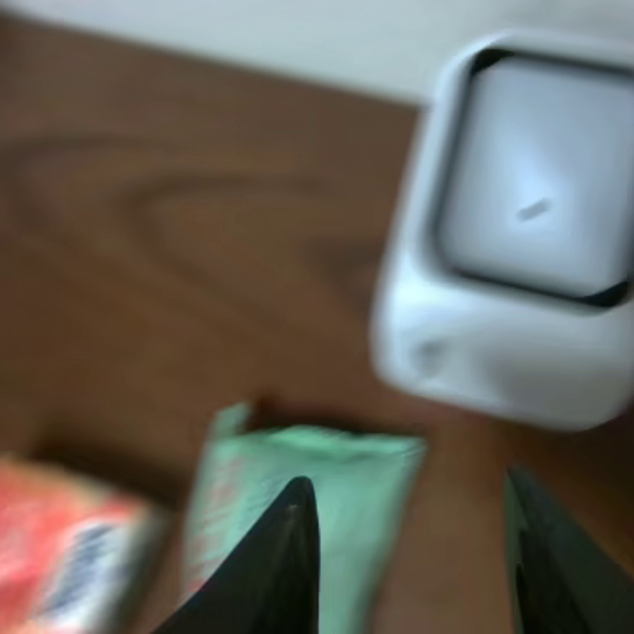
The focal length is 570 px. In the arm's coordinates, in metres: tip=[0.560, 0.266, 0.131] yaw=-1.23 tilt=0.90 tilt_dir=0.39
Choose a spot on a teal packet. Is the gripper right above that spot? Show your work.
Teal packet: at (360, 465)
Spot straight below the gripper: (420, 569)
Offset right in the picture ≈ -0.024 m
Offset up in the picture ≈ 0.037 m
Picture right, in the arm's axes = (cos(yaw), sin(yaw)) = (cos(-1.23), sin(-1.23)) = (0.334, -0.942)
Picture up, in the arm's axes = (-sin(yaw), cos(yaw)) = (0.942, 0.334)
Move = offset right × picture right + offset up × picture up = -0.024 × (0.334, -0.942) + 0.037 × (0.942, 0.334) = (0.027, 0.035) m
New position = tip + move = (0.560, 0.266) + (0.027, 0.035) = (0.587, 0.301) m
Length of the move = √(0.027² + 0.035²) = 0.044 m
Lined up (within 0.02 m)? 0.044 ≥ 0.02, so no
